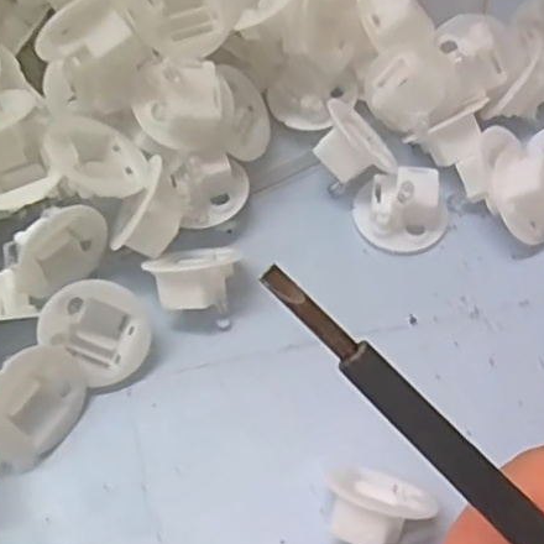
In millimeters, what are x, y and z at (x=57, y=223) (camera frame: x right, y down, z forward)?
(-66, -15, 243)

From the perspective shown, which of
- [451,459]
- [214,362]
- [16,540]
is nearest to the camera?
[451,459]

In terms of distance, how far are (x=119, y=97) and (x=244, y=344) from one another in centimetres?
8.9

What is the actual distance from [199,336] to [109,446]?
0.045 m

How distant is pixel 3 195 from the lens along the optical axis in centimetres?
24.3

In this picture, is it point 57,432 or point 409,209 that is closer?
point 57,432

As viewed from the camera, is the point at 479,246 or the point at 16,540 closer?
the point at 16,540

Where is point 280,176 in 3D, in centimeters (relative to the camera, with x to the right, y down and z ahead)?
(0.3, -3.5, 28.8)

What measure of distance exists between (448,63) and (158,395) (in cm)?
14.6

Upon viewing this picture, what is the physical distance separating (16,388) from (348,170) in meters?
0.127

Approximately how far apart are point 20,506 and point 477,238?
6.75 inches

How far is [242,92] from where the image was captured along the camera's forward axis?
28.1 centimetres

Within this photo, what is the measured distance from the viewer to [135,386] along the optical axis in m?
0.247

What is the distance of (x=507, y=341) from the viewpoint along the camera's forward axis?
250 mm

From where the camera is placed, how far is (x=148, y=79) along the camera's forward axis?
0.253 m

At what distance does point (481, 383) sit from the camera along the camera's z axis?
0.243m

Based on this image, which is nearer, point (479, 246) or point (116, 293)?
point (116, 293)

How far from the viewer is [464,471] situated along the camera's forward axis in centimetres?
11.7

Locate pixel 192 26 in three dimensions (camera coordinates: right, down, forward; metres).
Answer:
(-0.026, -0.079, 0.258)

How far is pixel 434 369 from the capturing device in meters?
0.246

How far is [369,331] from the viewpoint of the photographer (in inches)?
9.98

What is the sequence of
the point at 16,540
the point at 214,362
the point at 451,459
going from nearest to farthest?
the point at 451,459
the point at 16,540
the point at 214,362

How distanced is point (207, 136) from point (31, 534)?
13.3cm
